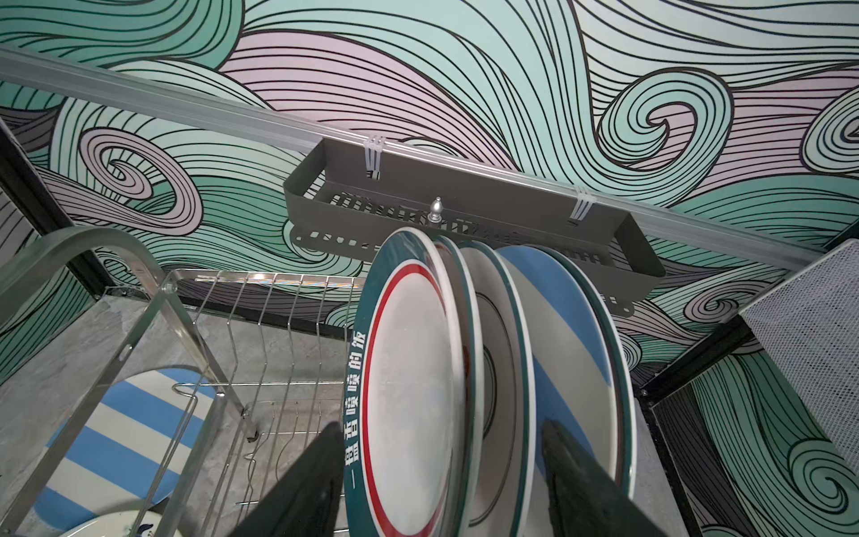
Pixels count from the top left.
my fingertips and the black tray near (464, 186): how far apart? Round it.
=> 0.33 meters
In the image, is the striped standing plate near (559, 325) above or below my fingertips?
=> above
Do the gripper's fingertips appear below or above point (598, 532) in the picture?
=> above
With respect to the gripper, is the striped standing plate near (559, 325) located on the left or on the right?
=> right
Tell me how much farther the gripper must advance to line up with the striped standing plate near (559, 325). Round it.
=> 0.07 meters
